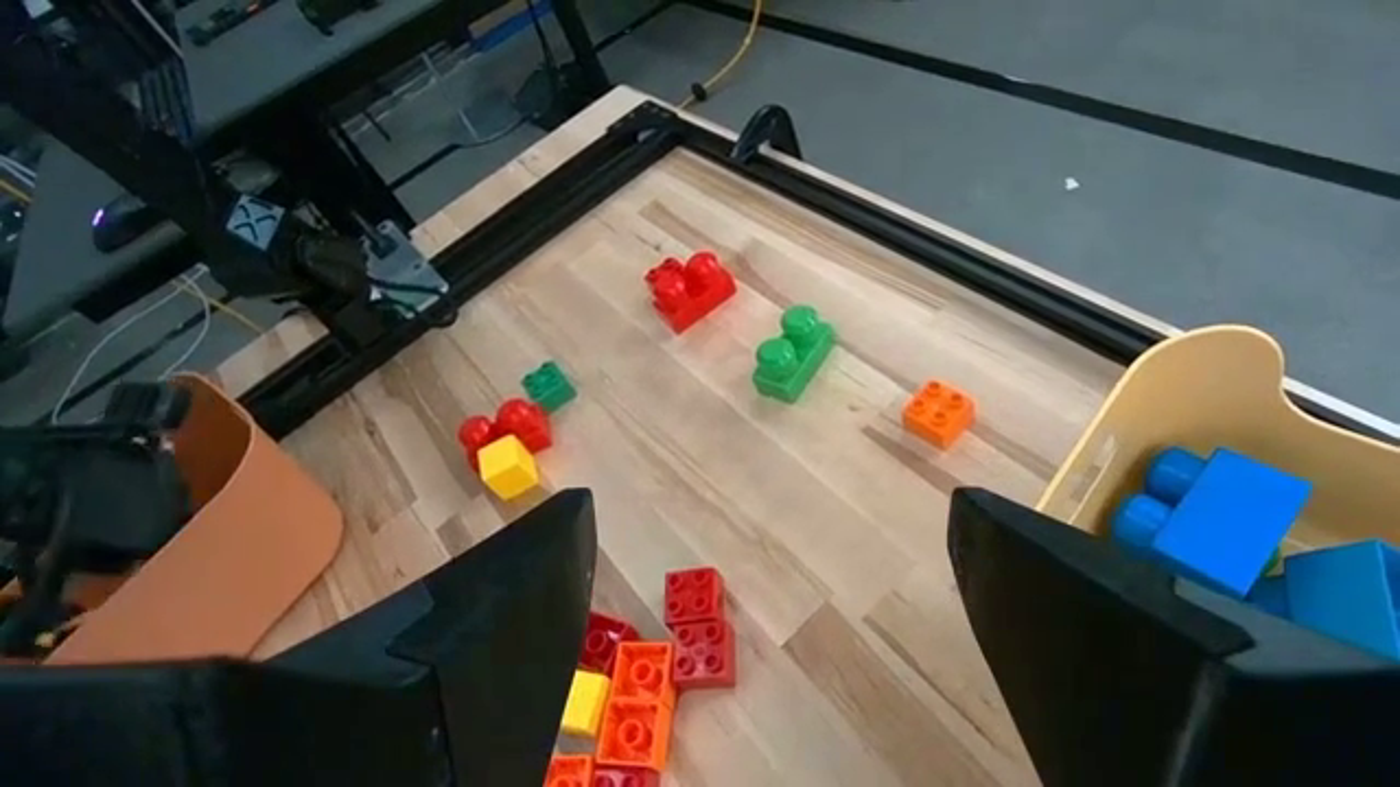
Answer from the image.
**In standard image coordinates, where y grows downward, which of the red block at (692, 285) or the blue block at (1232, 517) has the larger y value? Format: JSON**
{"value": "the blue block"}

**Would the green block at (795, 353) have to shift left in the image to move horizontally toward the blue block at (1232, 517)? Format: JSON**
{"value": "no"}

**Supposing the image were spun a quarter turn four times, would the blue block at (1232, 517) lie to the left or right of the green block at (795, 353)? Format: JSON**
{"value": "right"}

